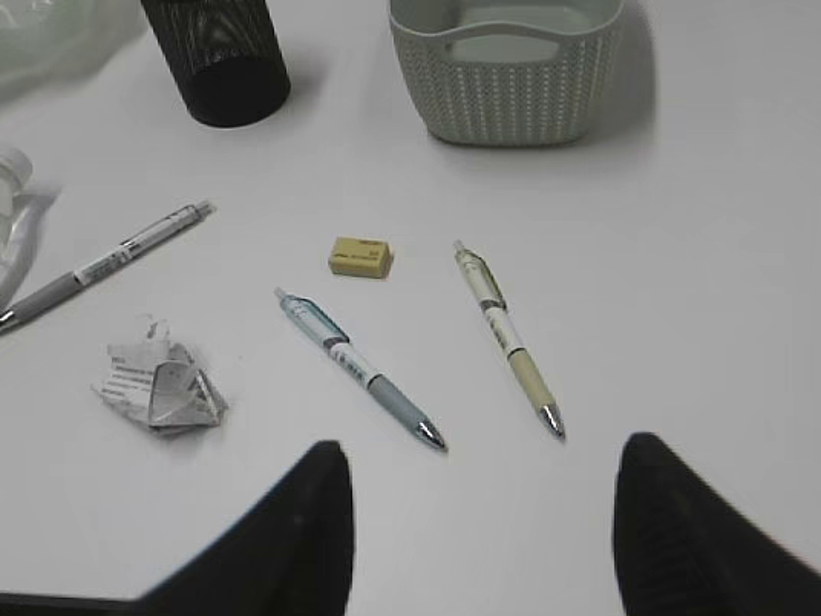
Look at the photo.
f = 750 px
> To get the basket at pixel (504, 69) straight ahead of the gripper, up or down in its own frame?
Up.
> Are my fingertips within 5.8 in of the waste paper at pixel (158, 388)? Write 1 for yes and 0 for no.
0
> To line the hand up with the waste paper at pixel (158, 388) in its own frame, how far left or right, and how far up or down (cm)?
Left: 15.8 cm, then down: 10.3 cm.
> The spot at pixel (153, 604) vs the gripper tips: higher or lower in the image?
Lower.
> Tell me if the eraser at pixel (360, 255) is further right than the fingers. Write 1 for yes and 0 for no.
0
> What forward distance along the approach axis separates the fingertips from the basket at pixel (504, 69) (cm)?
Roughly 37.6 cm.
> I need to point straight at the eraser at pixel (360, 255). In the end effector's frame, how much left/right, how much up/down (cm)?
Left: 6.8 cm, then down: 6.5 cm.
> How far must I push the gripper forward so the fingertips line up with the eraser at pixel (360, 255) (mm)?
Roughly 328 mm.
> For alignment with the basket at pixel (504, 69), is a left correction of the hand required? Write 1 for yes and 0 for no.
0
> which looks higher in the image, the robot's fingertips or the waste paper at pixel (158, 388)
The waste paper at pixel (158, 388).
